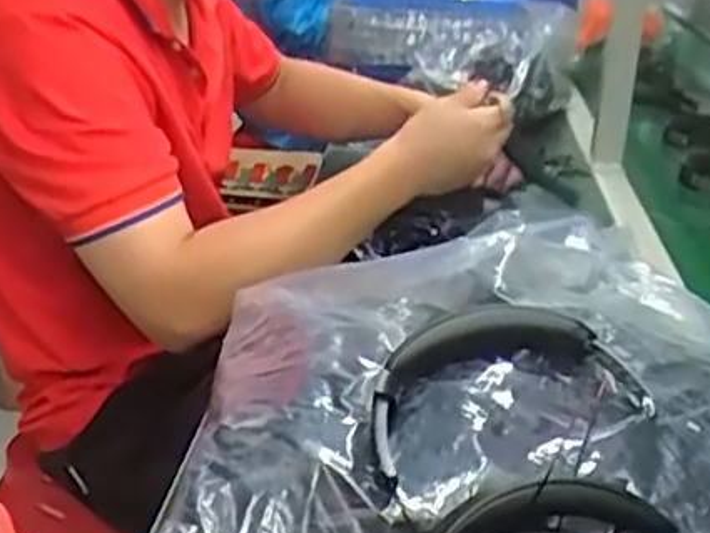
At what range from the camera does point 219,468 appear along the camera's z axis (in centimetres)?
52.7

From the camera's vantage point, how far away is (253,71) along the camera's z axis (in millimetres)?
1273

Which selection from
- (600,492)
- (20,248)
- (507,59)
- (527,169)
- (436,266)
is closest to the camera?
(600,492)

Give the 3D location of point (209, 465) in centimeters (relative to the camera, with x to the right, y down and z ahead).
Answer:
(-7.7, 10.5, 52.8)

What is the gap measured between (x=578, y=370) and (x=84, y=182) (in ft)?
1.474

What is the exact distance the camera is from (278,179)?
211.3 cm

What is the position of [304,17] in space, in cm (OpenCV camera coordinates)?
(-12.1, -60.2, 244.7)

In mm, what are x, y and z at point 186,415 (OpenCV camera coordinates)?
(-173, 153, 1024)

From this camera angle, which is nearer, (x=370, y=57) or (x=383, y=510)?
(x=383, y=510)

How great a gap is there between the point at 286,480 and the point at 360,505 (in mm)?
40

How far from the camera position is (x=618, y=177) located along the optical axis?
3.936ft

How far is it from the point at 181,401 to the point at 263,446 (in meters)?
0.511

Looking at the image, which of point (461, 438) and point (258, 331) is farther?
point (258, 331)

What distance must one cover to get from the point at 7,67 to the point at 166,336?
0.252 m

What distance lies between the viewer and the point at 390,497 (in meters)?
0.508

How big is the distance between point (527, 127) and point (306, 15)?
98.9 centimetres

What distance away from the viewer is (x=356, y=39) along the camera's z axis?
194.5cm

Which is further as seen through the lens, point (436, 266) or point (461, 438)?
point (436, 266)

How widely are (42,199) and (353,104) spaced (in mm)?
485

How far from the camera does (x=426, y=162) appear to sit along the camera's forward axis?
0.968 meters

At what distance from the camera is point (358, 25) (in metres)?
1.892

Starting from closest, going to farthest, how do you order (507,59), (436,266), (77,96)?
(436,266)
(77,96)
(507,59)

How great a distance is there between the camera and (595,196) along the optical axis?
118.4 centimetres
